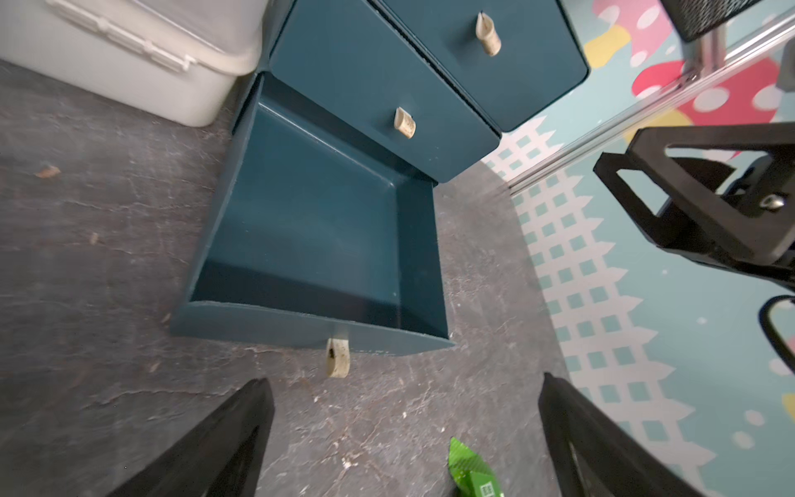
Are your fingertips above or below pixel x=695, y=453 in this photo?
Above.
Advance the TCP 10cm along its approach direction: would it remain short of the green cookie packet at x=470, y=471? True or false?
False.
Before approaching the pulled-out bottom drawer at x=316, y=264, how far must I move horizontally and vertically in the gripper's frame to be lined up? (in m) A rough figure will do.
0.07m left, 0.04m down.
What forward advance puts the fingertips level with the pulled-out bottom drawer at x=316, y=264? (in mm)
141mm.
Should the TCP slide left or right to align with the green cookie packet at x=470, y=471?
Right.
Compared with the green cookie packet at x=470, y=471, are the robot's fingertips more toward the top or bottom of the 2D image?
Top.
